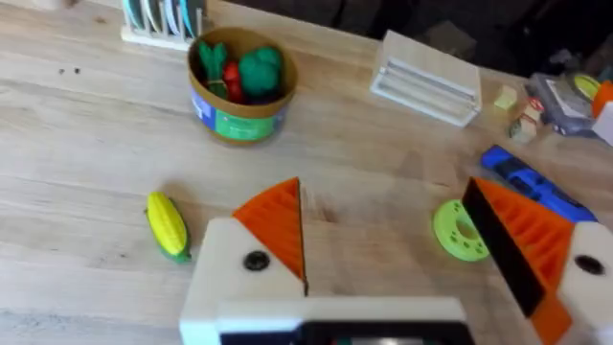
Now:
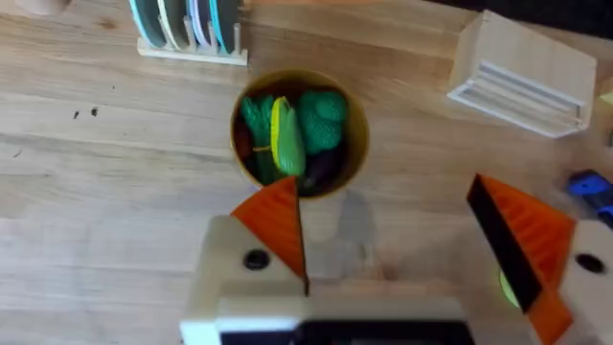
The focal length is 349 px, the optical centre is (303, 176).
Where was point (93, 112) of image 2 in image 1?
[76, 71]
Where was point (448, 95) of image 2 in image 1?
[370, 89]
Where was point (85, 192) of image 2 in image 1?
[56, 124]
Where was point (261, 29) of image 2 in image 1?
hidden
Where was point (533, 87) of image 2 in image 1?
[434, 81]
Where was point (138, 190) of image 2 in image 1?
[104, 127]
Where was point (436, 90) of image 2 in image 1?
[360, 86]
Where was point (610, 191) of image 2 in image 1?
[513, 159]
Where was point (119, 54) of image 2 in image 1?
[106, 38]
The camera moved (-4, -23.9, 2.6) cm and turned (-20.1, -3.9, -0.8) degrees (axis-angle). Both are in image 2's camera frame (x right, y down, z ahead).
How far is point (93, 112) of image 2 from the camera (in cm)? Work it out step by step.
In image 1: (76, 71)
Lens distortion: small
With the camera's turn undone = (76, 71) rotated by (20.1, 3.9, 0.8) degrees = (72, -80)
Parallax in y = -80 − 112 = -192 px
Pixels from centre = -80 − 176 = -256 px
Depth = (focal length × move down − pixels from centre × move ahead) ÷ parallax = (349 × (-23.9) − (-256) × 2.6) ÷ (-192) = (-8341.1 − (-665.6)) ÷ (-192) = -7675.5 ÷ (-192) = 40.0 cm
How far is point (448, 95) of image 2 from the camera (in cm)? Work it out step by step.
In image 1: (370, 89)
Lens distortion: small
With the camera's turn undone = (370, 89) rotated by (20.1, 3.9, 0.8) degrees = (412, -62)
Parallax in y = -62 − 95 = -157 px
Pixels from centre = -62 − 176 = -238 px
Depth = (focal length × move down − pixels from centre × move ahead) ÷ parallax = (349 × (-23.9) − (-238) × 2.6) ÷ (-157) = (-8341.1 − (-618.8)) ÷ (-157) = -7722.3 ÷ (-157) = 49.2 cm
